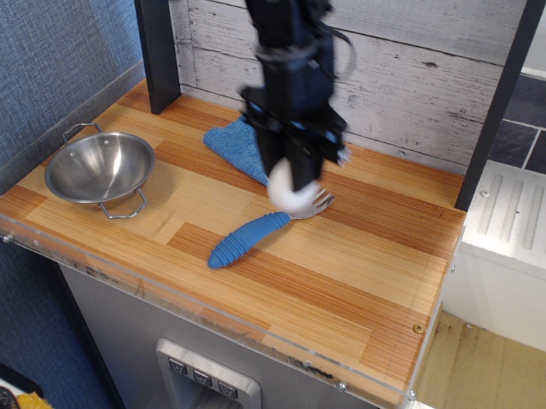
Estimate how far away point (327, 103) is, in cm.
36.9
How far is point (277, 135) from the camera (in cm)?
39.0
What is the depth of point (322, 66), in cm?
35.8
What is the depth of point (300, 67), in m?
0.343
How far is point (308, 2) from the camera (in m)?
0.314
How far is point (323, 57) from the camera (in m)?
0.355
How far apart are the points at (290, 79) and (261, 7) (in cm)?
4.8
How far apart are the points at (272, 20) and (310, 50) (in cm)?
3.1
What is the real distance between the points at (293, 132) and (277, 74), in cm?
4.8
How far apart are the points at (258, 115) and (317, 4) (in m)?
0.102
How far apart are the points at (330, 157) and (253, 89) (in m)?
0.088
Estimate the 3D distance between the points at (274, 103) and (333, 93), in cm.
4.6
